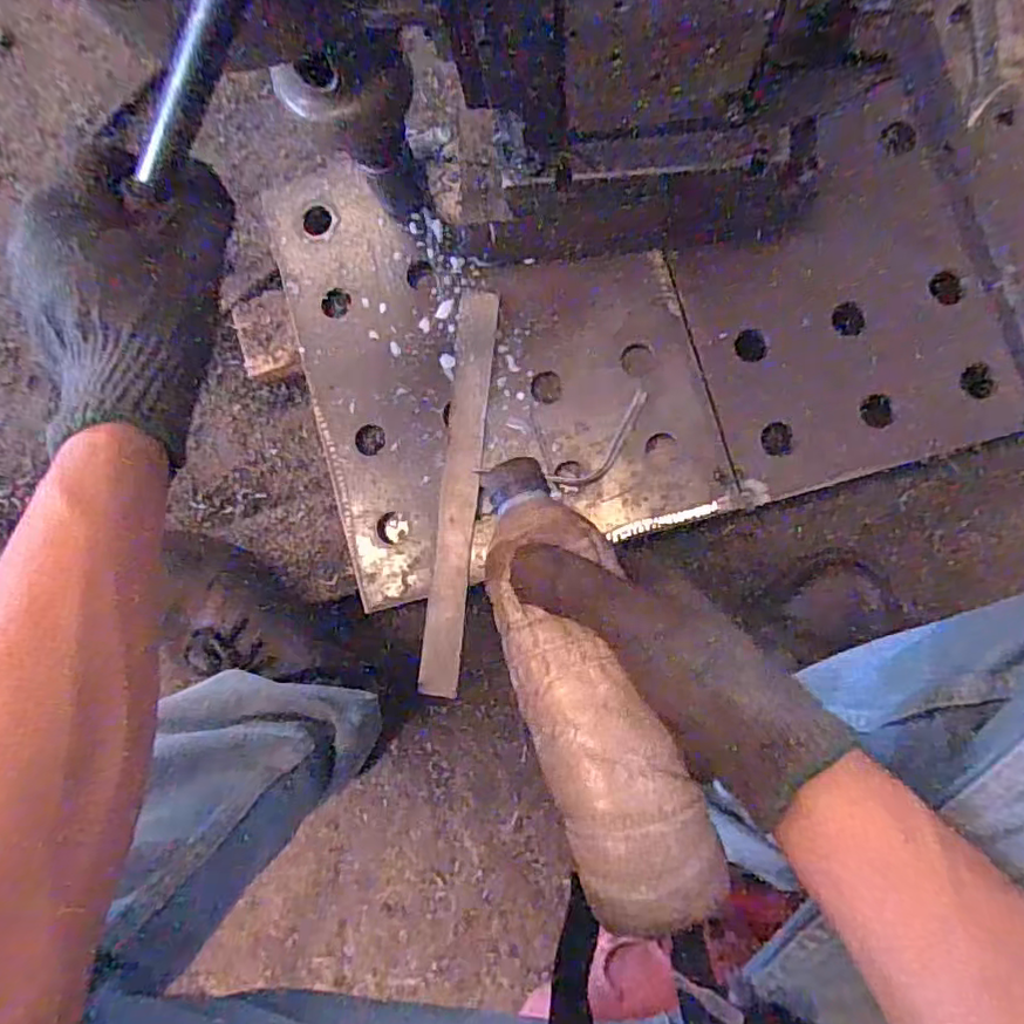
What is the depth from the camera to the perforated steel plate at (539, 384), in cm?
55.3
